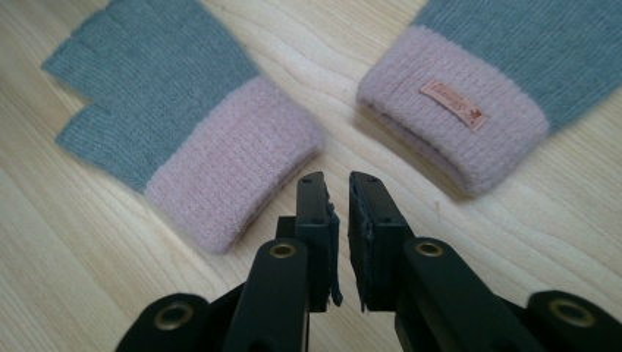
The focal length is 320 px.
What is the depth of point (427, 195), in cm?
15.6
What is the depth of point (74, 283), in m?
0.16
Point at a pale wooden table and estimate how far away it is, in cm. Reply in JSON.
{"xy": [90, 250], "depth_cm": 16.0}
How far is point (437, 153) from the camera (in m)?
0.15
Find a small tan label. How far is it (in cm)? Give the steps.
Location: (454, 103)
Edge pixels: (427, 82), (481, 124)
Apparent size = √((481 - 427)² + (124 - 82)²) = 68 px
Physical size ≈ 3.1 cm
Depth = focal length × physical size / apparent size = 320 × 3.1 / 68 = 14.6 cm
